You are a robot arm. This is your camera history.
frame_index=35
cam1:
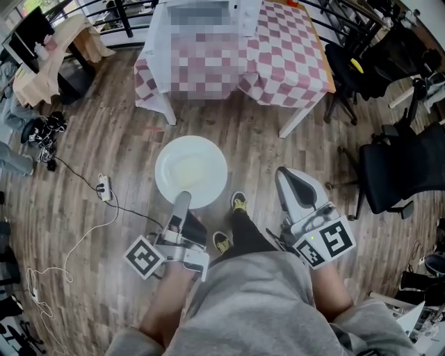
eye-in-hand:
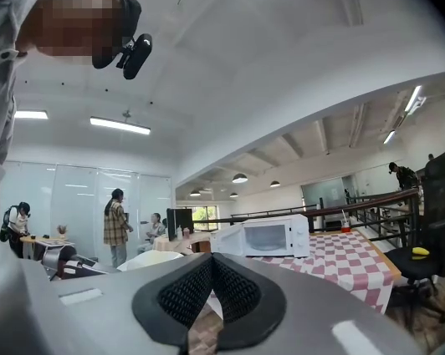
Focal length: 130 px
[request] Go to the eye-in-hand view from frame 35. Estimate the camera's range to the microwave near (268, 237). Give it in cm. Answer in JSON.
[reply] {"answer_cm": 80}
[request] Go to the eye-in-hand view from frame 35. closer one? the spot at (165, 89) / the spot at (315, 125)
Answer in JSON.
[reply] {"answer": "spot at (165, 89)"}
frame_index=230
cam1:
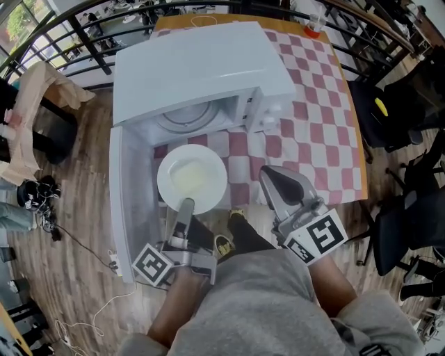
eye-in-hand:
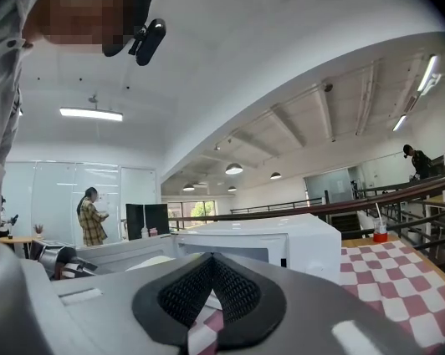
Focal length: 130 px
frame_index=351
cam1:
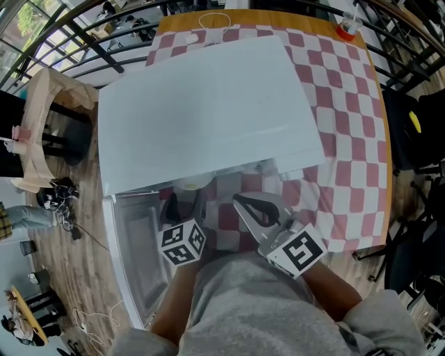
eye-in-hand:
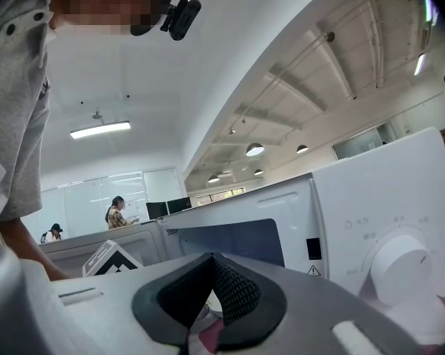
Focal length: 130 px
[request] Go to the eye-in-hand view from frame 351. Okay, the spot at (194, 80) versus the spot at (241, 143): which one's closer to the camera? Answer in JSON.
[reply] {"answer": "spot at (194, 80)"}
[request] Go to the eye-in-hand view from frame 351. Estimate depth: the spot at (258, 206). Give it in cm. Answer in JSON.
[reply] {"answer_cm": 13}
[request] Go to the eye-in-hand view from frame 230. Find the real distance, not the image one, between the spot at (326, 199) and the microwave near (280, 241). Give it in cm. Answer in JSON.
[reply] {"answer_cm": 500}
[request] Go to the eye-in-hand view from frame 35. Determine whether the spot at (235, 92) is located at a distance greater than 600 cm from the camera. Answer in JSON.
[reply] {"answer": false}
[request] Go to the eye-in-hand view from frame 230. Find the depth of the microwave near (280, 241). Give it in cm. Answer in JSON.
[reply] {"answer_cm": 24}
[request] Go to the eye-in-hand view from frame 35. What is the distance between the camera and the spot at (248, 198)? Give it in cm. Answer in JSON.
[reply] {"answer_cm": 593}
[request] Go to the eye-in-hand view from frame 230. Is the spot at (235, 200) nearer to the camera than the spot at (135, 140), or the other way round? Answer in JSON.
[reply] {"answer": "spot at (135, 140)"}
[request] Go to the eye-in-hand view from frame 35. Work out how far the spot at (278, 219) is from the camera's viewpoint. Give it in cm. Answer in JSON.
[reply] {"answer_cm": 78}
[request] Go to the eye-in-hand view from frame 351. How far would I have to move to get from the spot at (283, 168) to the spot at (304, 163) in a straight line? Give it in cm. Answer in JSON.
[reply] {"answer_cm": 86}
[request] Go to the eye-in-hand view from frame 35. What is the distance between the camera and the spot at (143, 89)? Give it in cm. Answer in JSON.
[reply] {"answer_cm": 211}
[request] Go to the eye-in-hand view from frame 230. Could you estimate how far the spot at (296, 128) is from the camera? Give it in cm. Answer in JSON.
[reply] {"answer_cm": 381}
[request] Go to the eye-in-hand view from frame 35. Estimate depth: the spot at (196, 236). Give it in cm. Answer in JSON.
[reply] {"answer_cm": 184}
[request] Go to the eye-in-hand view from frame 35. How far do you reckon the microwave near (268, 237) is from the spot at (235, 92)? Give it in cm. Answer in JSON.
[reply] {"answer_cm": 271}
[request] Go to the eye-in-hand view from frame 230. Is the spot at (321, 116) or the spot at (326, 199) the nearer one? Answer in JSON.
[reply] {"answer": "spot at (321, 116)"}
